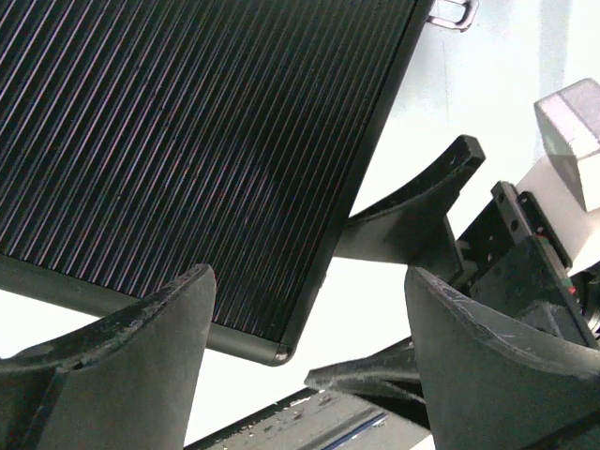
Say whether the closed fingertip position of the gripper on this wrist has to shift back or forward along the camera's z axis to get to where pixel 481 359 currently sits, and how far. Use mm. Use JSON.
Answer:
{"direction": "back", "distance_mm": 69}

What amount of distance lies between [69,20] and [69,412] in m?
0.17

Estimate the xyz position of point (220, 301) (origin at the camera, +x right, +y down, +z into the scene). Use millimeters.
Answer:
(-39, 38, 201)

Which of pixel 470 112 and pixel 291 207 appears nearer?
pixel 291 207

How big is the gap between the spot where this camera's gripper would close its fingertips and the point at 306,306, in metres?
0.08

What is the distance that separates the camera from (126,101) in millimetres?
178

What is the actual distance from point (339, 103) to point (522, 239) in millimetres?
120

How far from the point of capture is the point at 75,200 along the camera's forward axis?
0.560ft

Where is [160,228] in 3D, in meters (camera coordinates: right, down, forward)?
(-0.064, 0.002, 0.188)

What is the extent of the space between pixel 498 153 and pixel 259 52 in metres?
0.36

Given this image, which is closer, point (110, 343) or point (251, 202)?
point (110, 343)

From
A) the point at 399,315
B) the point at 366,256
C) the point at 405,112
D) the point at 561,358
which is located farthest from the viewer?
the point at 399,315

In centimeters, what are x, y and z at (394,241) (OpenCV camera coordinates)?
(6.2, 1.1, 26.3)

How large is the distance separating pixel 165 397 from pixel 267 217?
0.12 m

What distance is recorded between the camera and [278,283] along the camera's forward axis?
0.712 feet

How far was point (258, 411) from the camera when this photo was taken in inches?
12.31

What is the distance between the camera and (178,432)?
11.0cm

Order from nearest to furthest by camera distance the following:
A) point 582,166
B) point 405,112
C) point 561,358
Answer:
point 561,358 < point 582,166 < point 405,112

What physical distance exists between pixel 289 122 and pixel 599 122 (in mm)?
139

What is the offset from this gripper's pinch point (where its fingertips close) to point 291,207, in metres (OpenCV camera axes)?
(-0.007, -0.027, 0.069)

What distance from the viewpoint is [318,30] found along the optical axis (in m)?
0.22

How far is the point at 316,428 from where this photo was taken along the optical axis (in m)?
0.35

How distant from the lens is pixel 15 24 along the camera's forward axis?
16.1cm

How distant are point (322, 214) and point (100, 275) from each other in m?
0.12

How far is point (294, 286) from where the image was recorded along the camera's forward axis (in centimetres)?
22.2

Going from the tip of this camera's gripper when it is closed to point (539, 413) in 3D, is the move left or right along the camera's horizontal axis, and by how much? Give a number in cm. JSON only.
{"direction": "right", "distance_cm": 3.4}

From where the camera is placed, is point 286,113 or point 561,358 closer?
point 561,358
